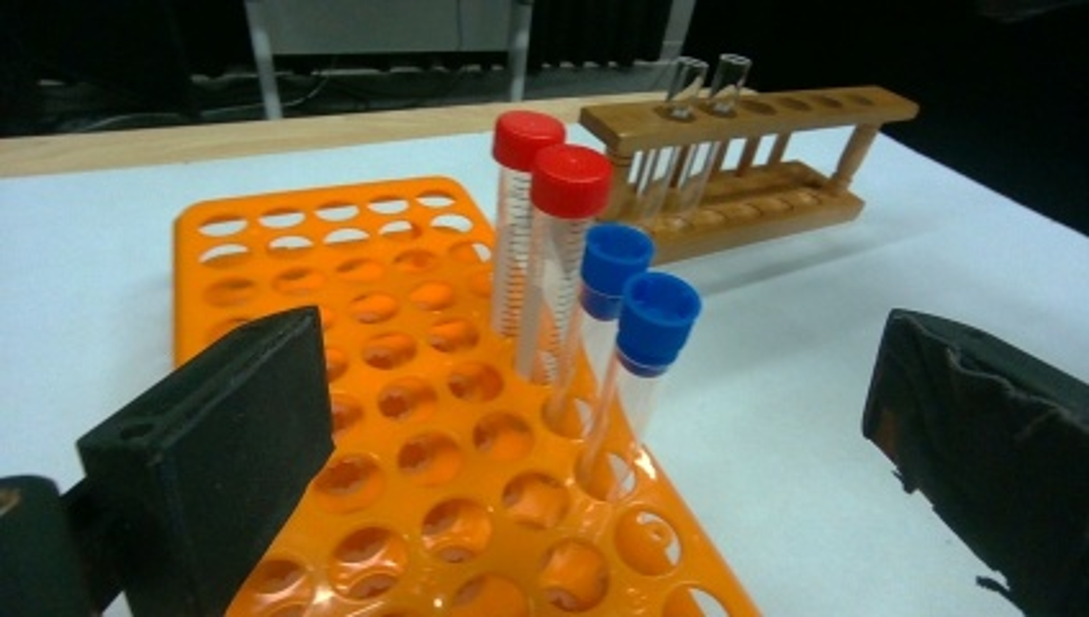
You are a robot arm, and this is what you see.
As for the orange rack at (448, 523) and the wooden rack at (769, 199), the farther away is the wooden rack.
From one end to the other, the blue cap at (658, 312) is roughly 2.2 cm.
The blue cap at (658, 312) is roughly 1.4 cm across.
